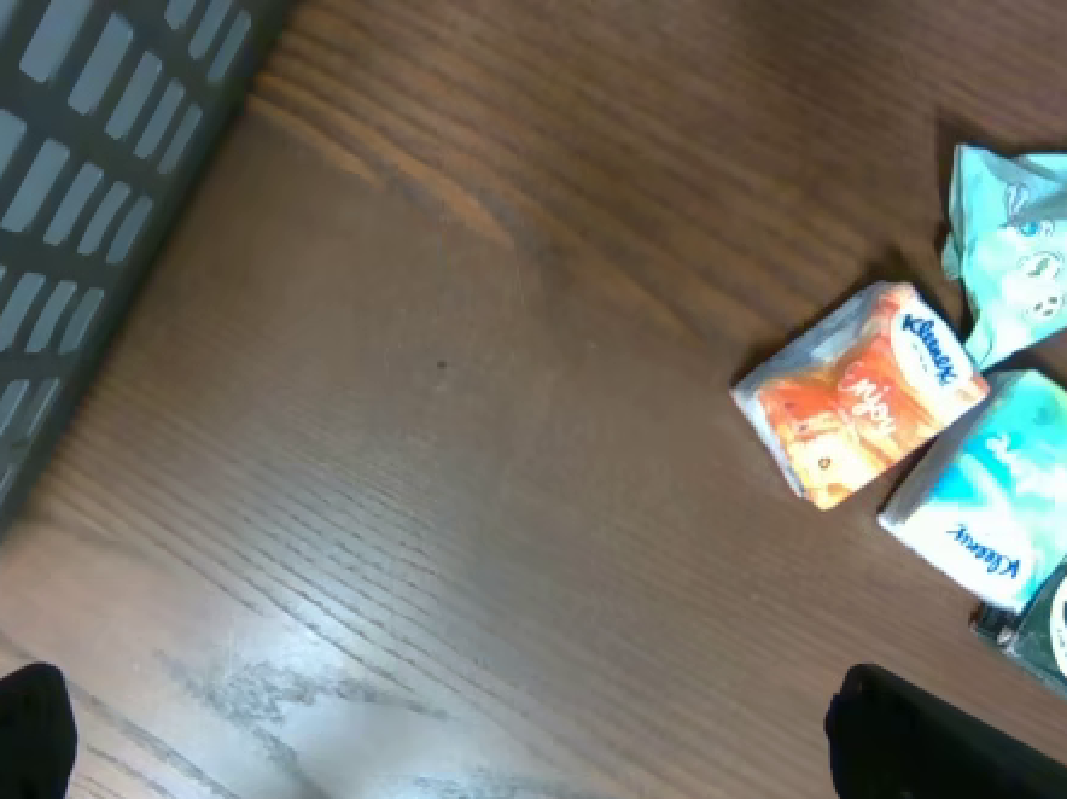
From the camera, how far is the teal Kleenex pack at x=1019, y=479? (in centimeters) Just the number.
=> 27.2
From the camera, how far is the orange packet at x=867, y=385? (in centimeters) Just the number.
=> 27.2
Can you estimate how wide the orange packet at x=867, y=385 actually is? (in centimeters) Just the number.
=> 7.4
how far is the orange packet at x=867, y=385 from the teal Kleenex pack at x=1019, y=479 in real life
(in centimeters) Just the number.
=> 6.4
